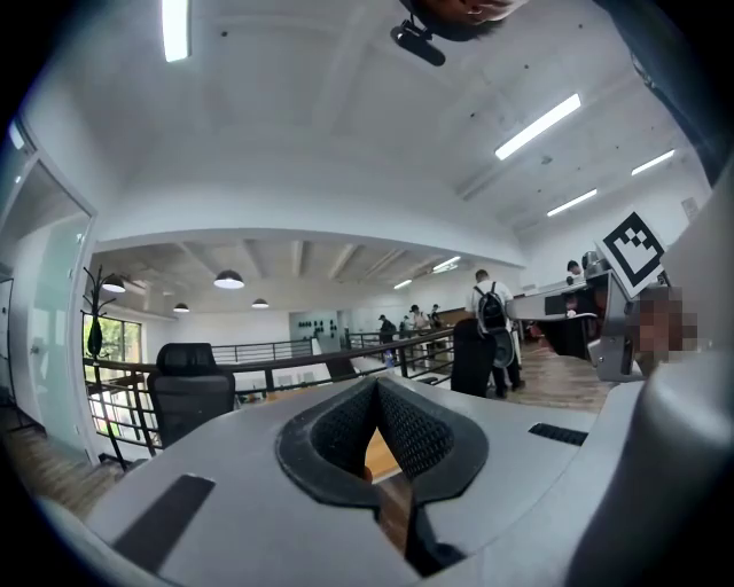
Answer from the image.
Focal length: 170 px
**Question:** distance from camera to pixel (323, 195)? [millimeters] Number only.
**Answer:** 1783

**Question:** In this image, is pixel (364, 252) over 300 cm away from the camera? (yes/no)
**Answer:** yes

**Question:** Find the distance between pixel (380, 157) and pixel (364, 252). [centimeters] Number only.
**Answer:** 327

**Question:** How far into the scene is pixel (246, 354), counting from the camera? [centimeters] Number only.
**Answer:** 526

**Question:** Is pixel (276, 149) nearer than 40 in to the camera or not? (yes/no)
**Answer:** no

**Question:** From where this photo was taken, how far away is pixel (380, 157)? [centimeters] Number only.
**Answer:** 234

